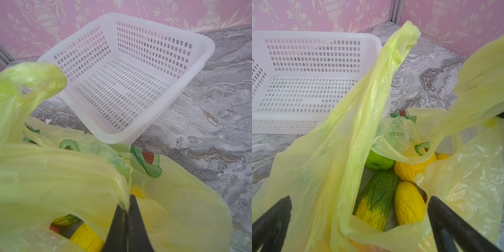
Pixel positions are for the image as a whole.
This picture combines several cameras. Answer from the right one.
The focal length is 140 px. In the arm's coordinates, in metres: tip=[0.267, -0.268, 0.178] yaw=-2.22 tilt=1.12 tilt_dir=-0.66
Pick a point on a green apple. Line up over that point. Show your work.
Green apple: pixel (377, 162)
Going straight down, the gripper lands at: (354, 225)
Error right in the image ≈ 0.035 m
Error up in the image ≈ 0.076 m
Image right, in the arm's axes = (cos(yaw), sin(yaw)) = (cos(-2.22), sin(-2.22)) = (-0.605, -0.797)
Image up, in the arm's axes = (-sin(yaw), cos(yaw)) = (0.797, -0.605)
Move = error right · image right + error up · image up = 0.035 · (-0.605, -0.797) + 0.076 · (0.797, -0.605) = (0.039, -0.074) m
Goal = tip + move = (0.267, -0.268) + (0.039, -0.074) = (0.306, -0.342) m
Length of the move = √(0.039² + (-0.074)²) = 0.084 m
Already lined up (within 0.02 m)? 0.084 ≥ 0.02, so no
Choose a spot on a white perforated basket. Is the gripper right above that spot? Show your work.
White perforated basket: pixel (289, 35)
Going straight down, the gripper lands at: (354, 225)
Error right in the image ≈ -0.170 m
Error up in the image ≈ 0.371 m
Image right, in the arm's axes = (cos(yaw), sin(yaw)) = (cos(-2.22), sin(-2.22)) = (-0.605, -0.797)
Image up, in the arm's axes = (-sin(yaw), cos(yaw)) = (0.797, -0.605)
Move = error right · image right + error up · image up = -0.170 · (-0.605, -0.797) + 0.371 · (0.797, -0.605) = (0.399, -0.089) m
Goal = tip + move = (0.267, -0.268) + (0.399, -0.089) = (0.666, -0.357) m
Length of the move = √(0.399² + (-0.089)²) = 0.409 m
Lined up (within 0.02 m)? 0.409 ≥ 0.02, so no
